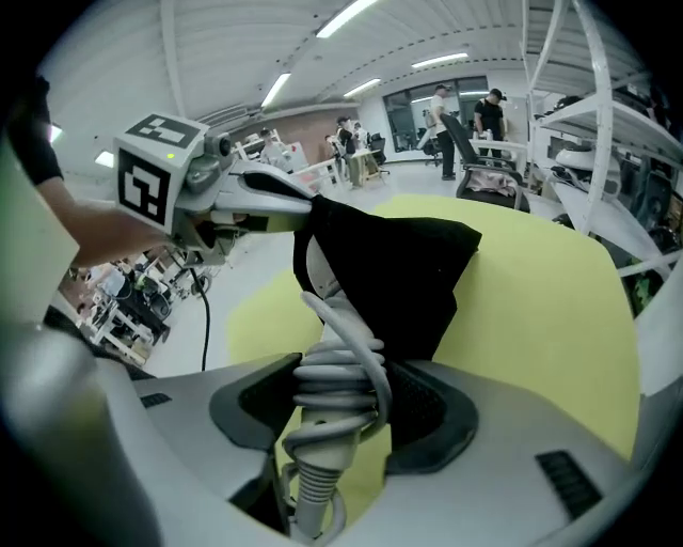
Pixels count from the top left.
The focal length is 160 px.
1. Which has the larger depth value, the hair dryer or the spot at pixel column 435, row 190?
The spot at pixel column 435, row 190.
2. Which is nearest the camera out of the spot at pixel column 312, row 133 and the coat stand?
Coat stand not visible.
